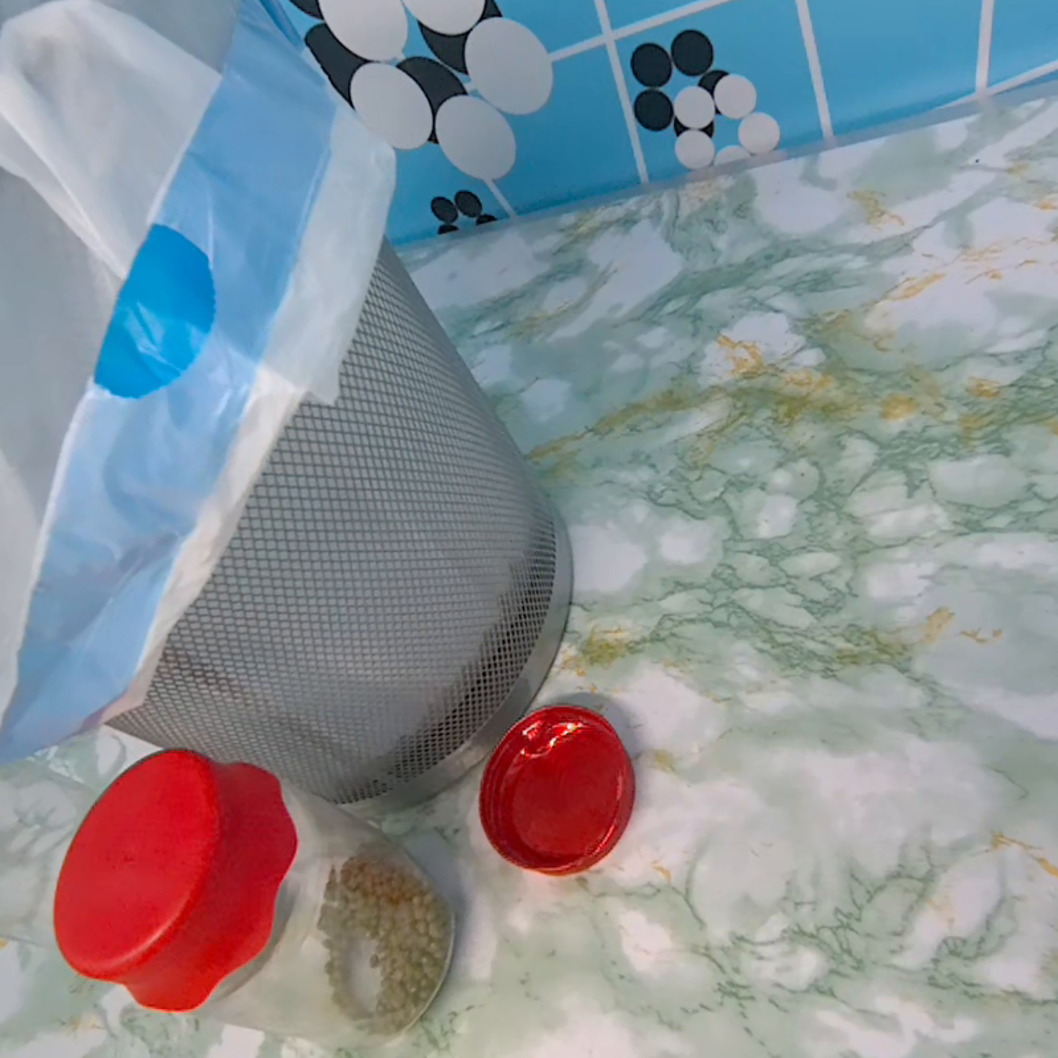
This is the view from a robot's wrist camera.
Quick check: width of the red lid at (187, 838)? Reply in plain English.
Somewhere near 7cm.
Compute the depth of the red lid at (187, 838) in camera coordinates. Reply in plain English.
About 26cm from the camera.
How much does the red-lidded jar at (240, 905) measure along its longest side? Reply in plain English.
Around 14cm, longest side.
